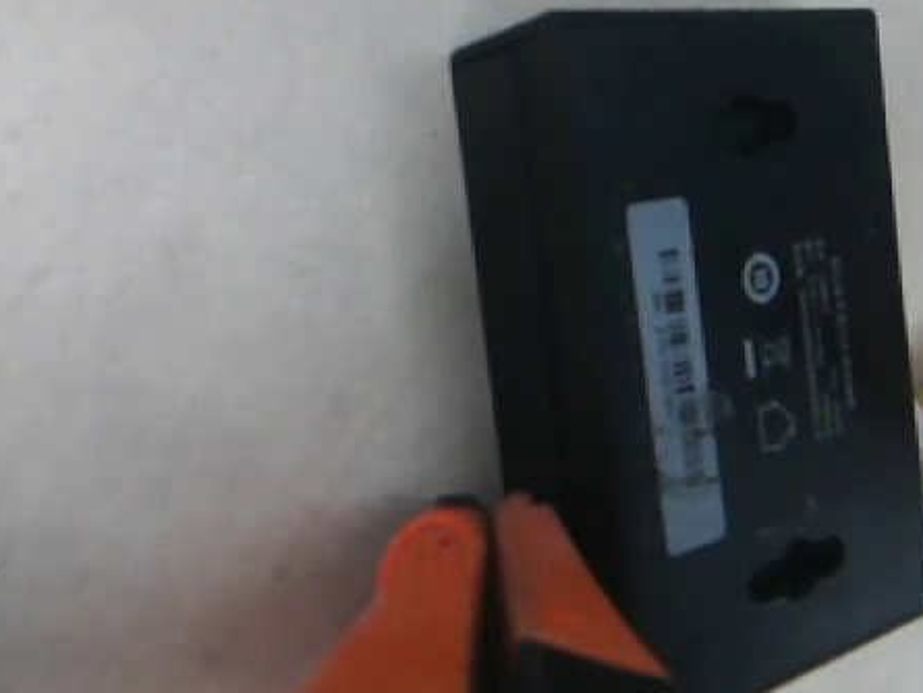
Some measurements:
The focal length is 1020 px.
According to the wrist camera, the black network box @ (679, 183) sits relative to the claw's center line at 4.3 centimeters up.
To bring the tool in line with the black network box @ (679, 183), nudge it right.
Along the gripper's pointing direction, the black network box @ (679, 183) lies ahead of the fingertips by 1.2 centimeters.
